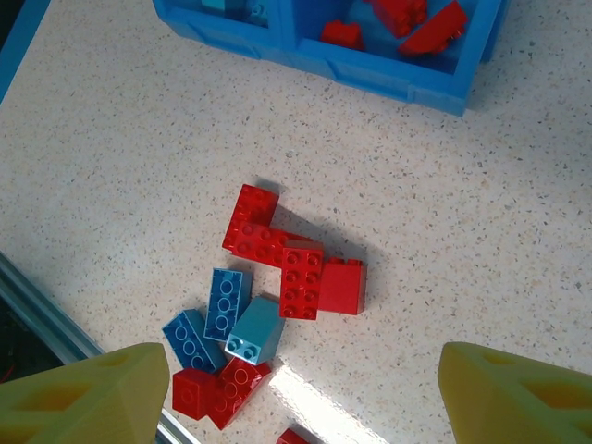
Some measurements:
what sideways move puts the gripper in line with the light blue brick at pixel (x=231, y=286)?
left: 6.4 cm

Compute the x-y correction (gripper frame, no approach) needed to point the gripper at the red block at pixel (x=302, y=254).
right: 0.2 cm / down: 7.4 cm

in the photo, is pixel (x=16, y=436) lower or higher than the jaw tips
lower

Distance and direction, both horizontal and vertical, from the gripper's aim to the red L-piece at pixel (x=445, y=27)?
right: 11.3 cm / up: 8.7 cm

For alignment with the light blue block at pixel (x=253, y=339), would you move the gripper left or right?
left

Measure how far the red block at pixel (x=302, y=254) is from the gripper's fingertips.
around 19.1 cm

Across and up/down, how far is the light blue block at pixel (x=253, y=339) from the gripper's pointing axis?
left: 3.8 cm / down: 14.4 cm

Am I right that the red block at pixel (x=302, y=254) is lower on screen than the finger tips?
no

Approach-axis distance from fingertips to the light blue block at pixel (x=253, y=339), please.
around 15.8 cm

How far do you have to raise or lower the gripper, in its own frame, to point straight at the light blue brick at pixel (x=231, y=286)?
down: 12.9 cm

